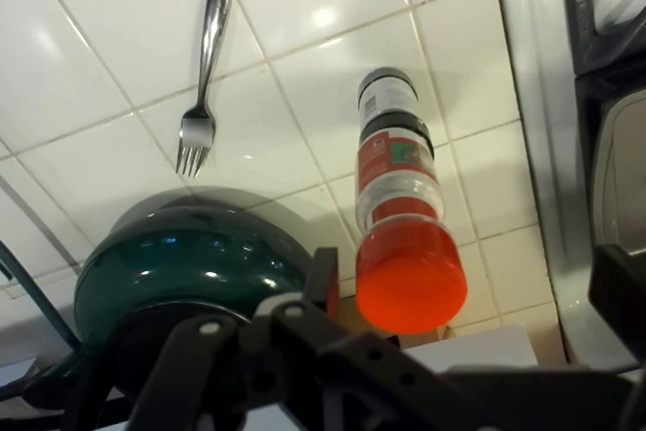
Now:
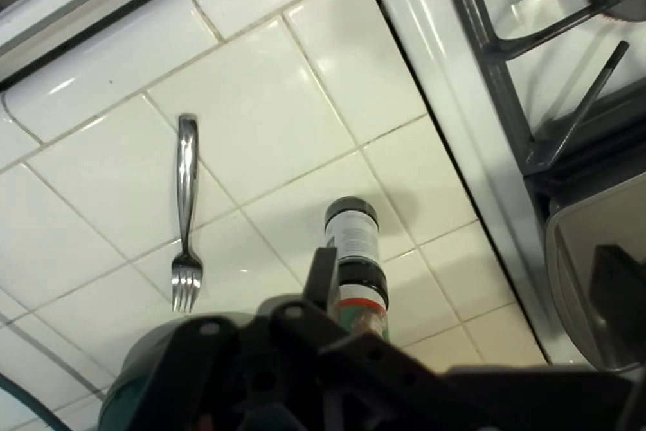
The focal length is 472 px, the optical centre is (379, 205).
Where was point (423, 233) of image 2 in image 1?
[459, 126]
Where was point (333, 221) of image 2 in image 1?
[372, 86]
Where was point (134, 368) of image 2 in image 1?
[124, 230]
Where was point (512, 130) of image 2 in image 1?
[576, 18]
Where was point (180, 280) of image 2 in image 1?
[190, 138]
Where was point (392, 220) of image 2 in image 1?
[430, 104]
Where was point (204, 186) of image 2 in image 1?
[233, 28]
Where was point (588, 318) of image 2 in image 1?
[618, 239]
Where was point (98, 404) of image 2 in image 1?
[74, 278]
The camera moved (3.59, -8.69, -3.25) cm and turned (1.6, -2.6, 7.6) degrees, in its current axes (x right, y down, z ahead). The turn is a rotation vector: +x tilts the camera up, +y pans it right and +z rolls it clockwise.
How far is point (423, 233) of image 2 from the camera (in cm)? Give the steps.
Match in image 1: (459, 126)
Lens distortion: small
Without the rotation = (459, 126) rotated by (-1.6, 2.6, -7.6) degrees = (470, 128)
Disparity in y = 128 - 233 = -105 px
Pixels from centre = 128 - 205 = -77 px
Depth = (focal length * move down - pixels from centre * move ahead) / disparity = (472 * (-8.69) - (-77) * (-3.25)) / (-105) = (-4101.68 - 250.25) / (-105) = -4351.93 / (-105) = 41.4 cm
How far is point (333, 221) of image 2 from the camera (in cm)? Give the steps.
Match in image 1: (372, 86)
Lens distortion: small
Without the rotation = (372, 86) rotated by (-1.6, 2.6, -7.6) degrees = (379, 100)
Disparity in y = 100 - 221 = -121 px
Pixels from centre = 100 - 205 = -105 px
Depth = (focal length * move down - pixels from centre * move ahead) / disparity = (472 * (-8.69) - (-105) * (-3.25)) / (-121) = (-4101.68 - 341.25) / (-121) = -4442.93 / (-121) = 36.7 cm
